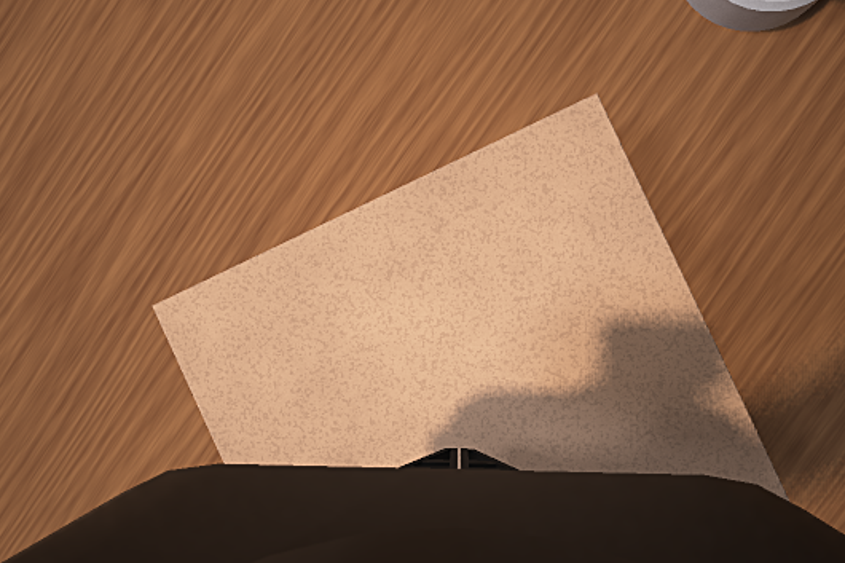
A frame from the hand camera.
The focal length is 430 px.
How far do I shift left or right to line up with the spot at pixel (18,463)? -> Probably 26.5cm to the left.
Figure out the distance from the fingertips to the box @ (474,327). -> 6.0cm from the fingertips.
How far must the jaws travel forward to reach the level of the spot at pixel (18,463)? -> 12.5cm ahead.
